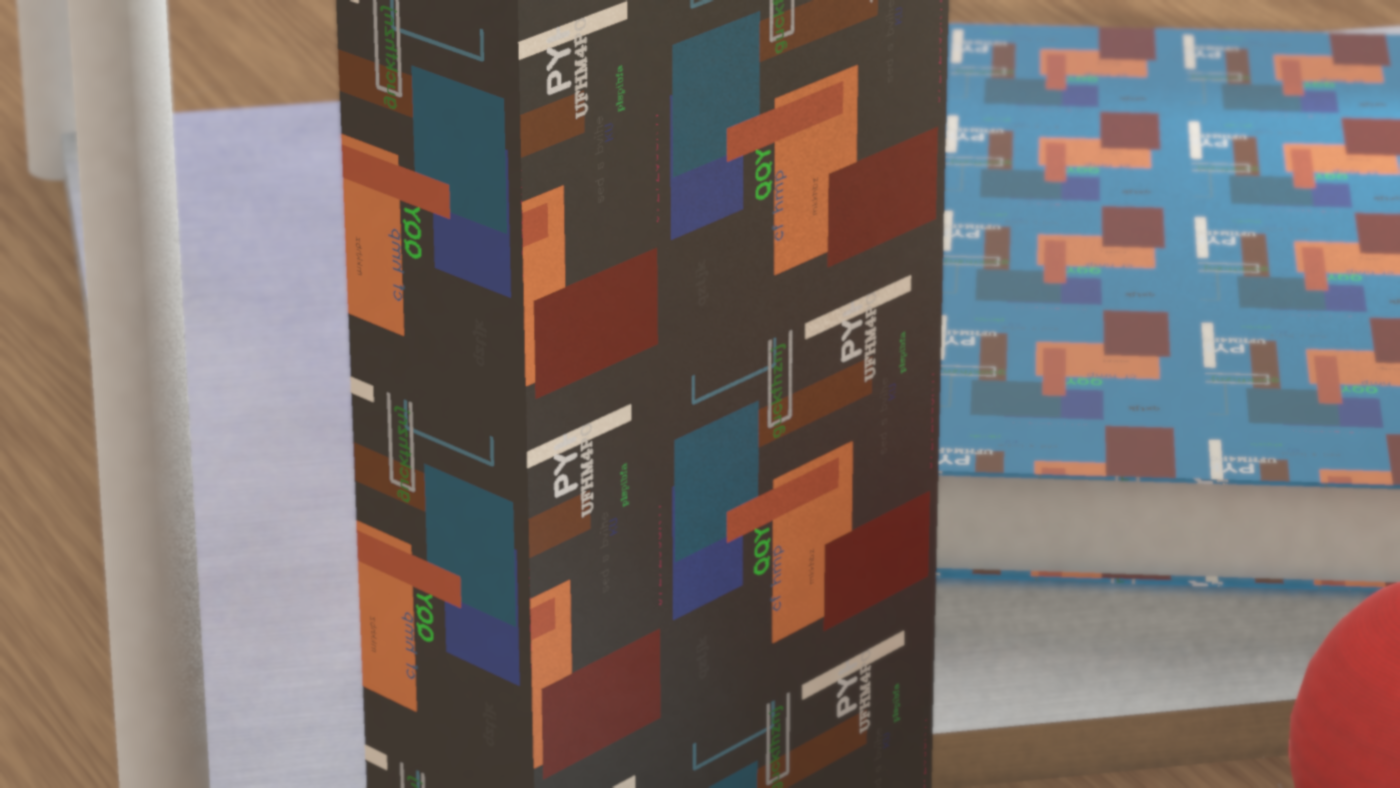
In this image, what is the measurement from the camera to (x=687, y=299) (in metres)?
0.664

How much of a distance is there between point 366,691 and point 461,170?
0.095 m

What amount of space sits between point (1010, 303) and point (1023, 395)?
0.042m

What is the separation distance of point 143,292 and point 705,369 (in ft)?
0.329

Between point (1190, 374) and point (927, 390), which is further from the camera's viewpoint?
point (1190, 374)

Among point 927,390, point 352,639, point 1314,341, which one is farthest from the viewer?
point 1314,341

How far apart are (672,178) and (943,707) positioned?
0.568ft

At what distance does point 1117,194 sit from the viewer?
94.5 cm

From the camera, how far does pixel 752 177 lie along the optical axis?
66.7 cm

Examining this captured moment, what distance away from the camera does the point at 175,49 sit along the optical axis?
1.112 meters

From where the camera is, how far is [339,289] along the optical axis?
3.138ft

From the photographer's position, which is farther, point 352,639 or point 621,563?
point 352,639

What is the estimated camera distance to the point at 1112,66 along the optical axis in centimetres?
101.0

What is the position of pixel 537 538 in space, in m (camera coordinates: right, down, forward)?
(-0.023, 0.021, 0.655)

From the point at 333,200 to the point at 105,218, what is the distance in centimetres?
28.7

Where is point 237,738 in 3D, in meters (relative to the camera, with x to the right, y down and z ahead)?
(-0.079, 0.059, 0.787)

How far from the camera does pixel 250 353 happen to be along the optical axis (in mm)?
928

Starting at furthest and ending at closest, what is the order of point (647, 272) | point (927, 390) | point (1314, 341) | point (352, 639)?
1. point (1314, 341)
2. point (352, 639)
3. point (927, 390)
4. point (647, 272)

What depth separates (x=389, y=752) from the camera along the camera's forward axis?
0.693 meters

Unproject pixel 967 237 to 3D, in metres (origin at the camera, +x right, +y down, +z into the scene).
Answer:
(0.054, -0.032, 0.925)

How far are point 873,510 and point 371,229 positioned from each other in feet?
0.336

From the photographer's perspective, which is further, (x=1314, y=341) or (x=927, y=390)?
(x=1314, y=341)

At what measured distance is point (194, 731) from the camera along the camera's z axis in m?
0.756
